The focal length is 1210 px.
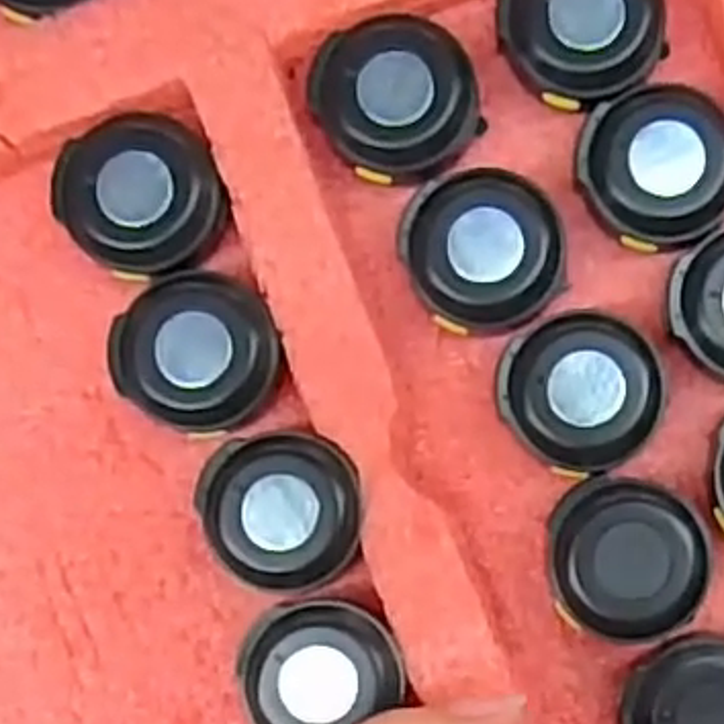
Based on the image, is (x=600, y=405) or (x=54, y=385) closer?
(x=600, y=405)

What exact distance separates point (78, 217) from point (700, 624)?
0.139m

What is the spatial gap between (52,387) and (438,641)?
0.293ft

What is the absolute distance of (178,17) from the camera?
236 millimetres

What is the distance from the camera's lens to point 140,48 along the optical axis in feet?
0.777

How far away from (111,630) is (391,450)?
0.211 feet

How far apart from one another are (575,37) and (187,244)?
0.082m

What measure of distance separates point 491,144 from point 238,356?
64mm

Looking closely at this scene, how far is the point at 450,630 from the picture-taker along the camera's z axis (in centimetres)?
21.6

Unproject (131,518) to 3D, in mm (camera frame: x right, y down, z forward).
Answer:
(-44, 30, 236)

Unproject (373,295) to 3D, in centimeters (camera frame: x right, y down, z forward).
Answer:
(0.2, -1.3, 23.8)

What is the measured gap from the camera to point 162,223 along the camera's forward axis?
0.233m

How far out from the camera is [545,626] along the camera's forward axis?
22.6cm

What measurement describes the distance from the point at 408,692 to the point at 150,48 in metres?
0.128

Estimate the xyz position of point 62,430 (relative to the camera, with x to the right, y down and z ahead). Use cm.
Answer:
(-5.7, 1.3, 24.0)

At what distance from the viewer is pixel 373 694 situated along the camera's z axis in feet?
0.710

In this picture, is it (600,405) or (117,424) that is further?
(117,424)

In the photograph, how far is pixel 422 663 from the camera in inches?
8.53

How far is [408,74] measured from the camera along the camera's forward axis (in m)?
0.229

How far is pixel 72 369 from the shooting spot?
242 mm

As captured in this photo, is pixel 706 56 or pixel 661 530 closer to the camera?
pixel 661 530
